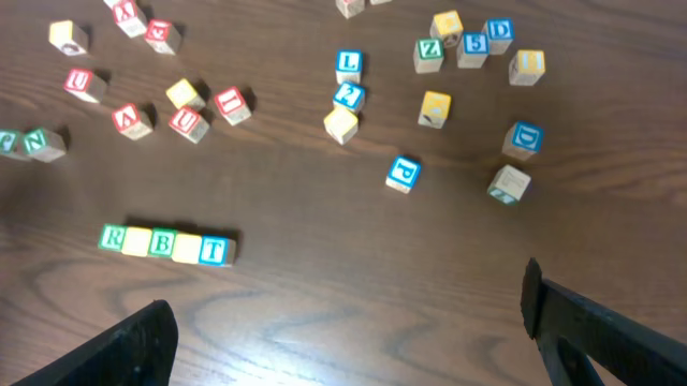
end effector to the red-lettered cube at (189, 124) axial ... 34.4 centimeters
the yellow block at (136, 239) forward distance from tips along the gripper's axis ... 26.1 centimeters
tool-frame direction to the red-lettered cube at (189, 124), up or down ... down
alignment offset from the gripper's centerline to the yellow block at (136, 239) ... 23.3 centimeters left, 14.2 centimeters down
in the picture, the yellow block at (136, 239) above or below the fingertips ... above
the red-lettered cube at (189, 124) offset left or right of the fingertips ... 18.6 centimeters left
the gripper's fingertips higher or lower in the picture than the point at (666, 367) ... higher
